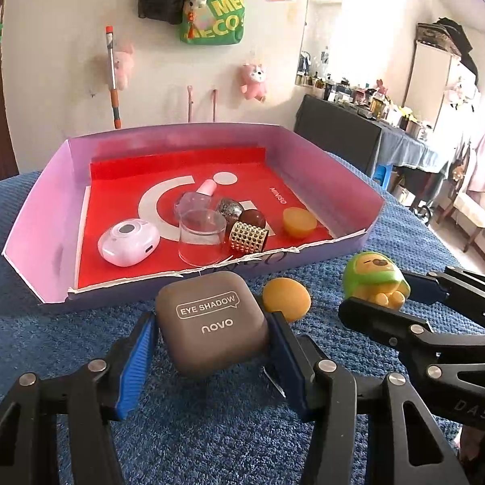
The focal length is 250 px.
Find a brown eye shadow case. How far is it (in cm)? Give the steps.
Location: (211, 320)
Edges: (162, 338), (258, 305)
Span in the image = √((258 − 162)² + (338 − 305)²) = 102 px
Real span ≈ 4.6 cm
Depth = focal length × real span / span in the image = 250 × 4.6 / 102 = 11.3 cm
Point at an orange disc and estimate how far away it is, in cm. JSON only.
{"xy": [299, 222], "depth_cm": 23.5}
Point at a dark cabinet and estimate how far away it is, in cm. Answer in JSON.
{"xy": [338, 129], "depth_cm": 113.4}
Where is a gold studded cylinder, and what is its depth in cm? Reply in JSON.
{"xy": [248, 237], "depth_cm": 20.7}
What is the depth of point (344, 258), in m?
0.231
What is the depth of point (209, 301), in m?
0.113
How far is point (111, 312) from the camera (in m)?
0.169
